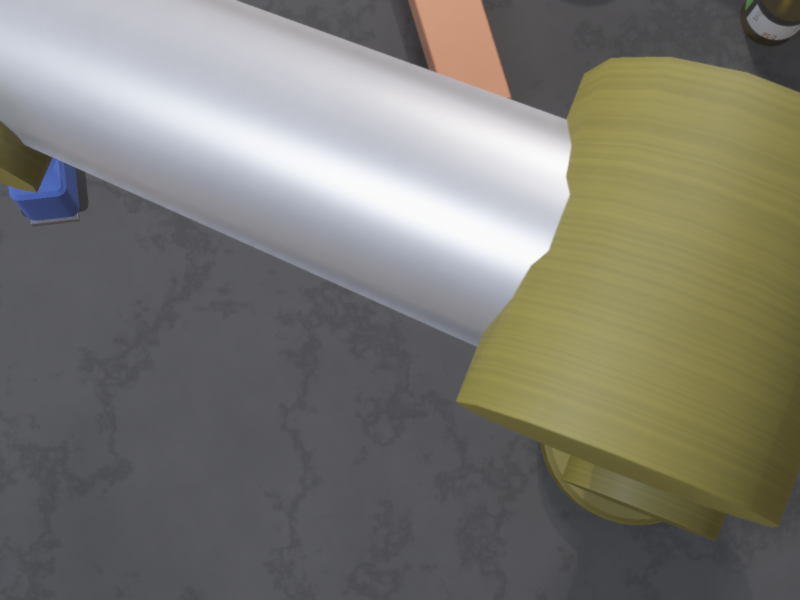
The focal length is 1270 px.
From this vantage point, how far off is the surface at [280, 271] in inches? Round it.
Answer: 35
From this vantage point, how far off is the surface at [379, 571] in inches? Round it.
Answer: 34
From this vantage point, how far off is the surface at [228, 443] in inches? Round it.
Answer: 35
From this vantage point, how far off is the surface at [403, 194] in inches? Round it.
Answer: 14
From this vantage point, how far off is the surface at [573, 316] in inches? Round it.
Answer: 13
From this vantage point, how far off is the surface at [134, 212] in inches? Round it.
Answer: 36
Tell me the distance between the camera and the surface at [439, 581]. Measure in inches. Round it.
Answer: 34
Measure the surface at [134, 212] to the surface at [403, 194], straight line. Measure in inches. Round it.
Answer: 23
